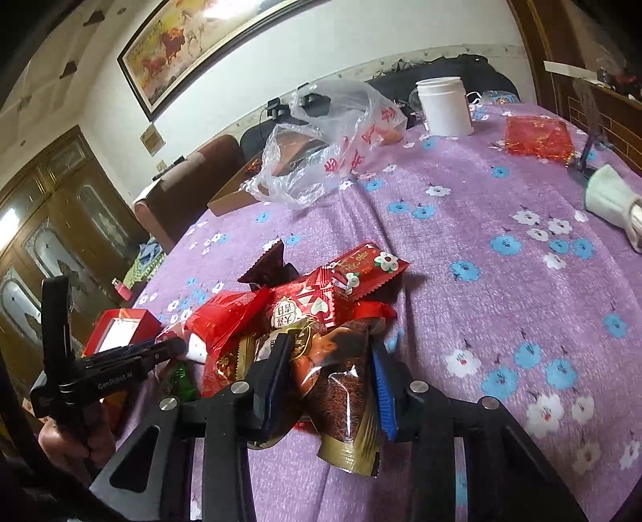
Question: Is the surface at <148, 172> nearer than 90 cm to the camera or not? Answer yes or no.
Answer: No

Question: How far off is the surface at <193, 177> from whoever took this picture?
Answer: About 132.5 cm

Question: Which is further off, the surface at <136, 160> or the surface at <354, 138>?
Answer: The surface at <136, 160>

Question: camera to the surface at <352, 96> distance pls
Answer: About 27.6 cm

